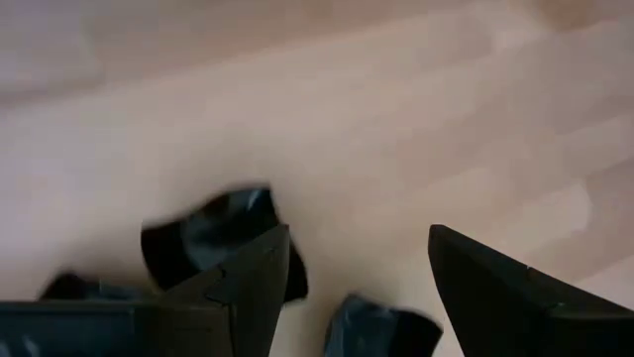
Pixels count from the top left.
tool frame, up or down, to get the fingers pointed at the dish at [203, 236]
down
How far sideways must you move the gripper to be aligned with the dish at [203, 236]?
0.090 metres left
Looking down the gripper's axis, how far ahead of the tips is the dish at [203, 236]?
0.096 metres
